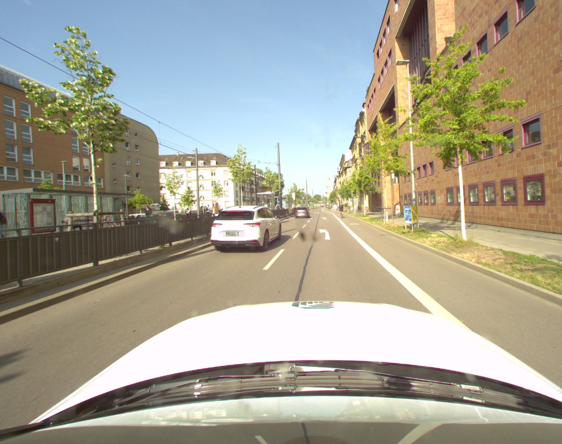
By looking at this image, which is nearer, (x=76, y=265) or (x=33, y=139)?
(x=76, y=265)

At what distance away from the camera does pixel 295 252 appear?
343 inches

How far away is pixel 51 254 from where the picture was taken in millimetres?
5405

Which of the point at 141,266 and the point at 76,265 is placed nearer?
the point at 76,265

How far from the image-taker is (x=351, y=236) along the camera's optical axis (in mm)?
12247

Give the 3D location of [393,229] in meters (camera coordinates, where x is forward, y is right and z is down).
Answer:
(13.85, 6.35, 0.44)

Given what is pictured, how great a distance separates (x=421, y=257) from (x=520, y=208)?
526 centimetres

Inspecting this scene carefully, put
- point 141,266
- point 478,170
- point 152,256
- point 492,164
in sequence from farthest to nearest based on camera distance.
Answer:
point 478,170
point 492,164
point 152,256
point 141,266

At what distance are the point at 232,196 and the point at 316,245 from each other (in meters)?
73.7

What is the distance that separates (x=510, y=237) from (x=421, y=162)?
1093 centimetres

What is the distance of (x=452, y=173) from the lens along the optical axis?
13.2 m

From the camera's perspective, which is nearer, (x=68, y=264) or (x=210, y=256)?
(x=68, y=264)

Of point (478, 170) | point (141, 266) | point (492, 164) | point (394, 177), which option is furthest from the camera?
point (394, 177)

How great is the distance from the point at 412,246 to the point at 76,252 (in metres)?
9.57

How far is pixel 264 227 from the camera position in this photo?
890 centimetres

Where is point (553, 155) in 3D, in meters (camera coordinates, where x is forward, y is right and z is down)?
(6.93, 8.48, -2.02)

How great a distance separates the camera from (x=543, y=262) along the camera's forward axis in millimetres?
5021

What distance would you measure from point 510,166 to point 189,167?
81.9m

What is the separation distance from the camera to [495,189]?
385 inches

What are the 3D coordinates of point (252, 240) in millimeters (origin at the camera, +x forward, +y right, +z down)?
(7959, -813, 539)

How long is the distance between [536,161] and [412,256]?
5623 millimetres

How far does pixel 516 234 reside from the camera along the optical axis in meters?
8.59

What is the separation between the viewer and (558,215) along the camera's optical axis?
6.99 m
